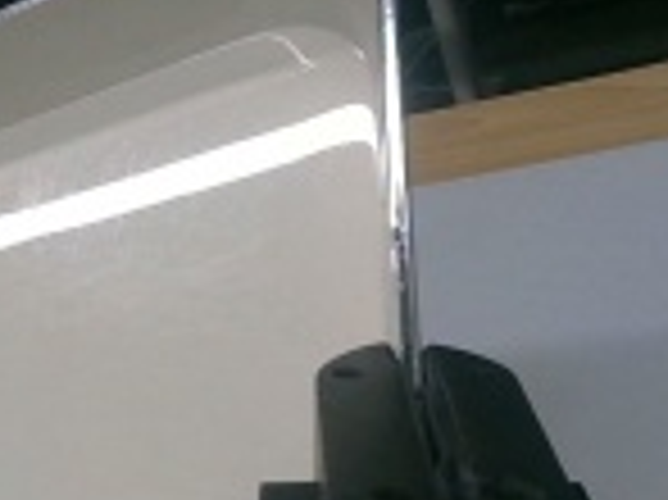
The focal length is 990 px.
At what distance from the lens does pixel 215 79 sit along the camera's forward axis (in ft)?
0.777

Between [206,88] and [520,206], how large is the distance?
0.144m

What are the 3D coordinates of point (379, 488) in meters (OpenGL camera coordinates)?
(0.004, -0.020, -0.079)

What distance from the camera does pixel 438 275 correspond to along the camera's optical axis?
12.89 inches

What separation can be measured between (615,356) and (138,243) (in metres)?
0.133

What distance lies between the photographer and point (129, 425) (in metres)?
0.189

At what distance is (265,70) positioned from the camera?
9.13 inches

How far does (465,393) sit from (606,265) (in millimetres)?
218

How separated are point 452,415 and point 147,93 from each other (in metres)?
0.169

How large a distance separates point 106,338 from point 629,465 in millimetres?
127

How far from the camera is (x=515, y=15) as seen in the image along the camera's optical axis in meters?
2.058

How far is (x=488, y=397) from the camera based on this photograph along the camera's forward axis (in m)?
0.096

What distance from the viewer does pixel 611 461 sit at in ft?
0.785

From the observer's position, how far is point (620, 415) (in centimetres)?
25.0

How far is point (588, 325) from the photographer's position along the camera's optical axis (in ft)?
0.927

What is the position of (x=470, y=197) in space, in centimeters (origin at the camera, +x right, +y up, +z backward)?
(4.9, 1.8, -36.0)

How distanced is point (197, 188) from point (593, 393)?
118 mm

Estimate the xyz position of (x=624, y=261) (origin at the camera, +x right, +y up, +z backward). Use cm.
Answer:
(8.8, -0.4, -30.1)
